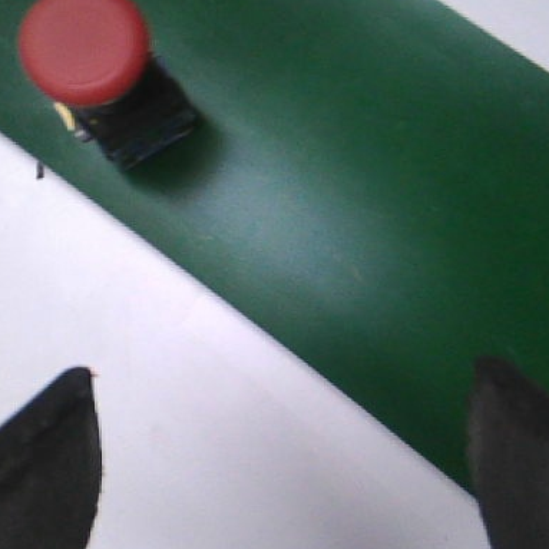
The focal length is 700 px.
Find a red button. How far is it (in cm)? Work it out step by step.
Location: (82, 39)
Endpoints: (19, 45), (148, 45)
Apparent size = 148 − 19 = 129 px
True size ≈ 3.6 cm
Depth = focal length × true size / apparent size = 700 × 3.6 / 129 = 19.5 cm
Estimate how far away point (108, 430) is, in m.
0.33
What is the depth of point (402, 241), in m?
0.27
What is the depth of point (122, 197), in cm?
27.5
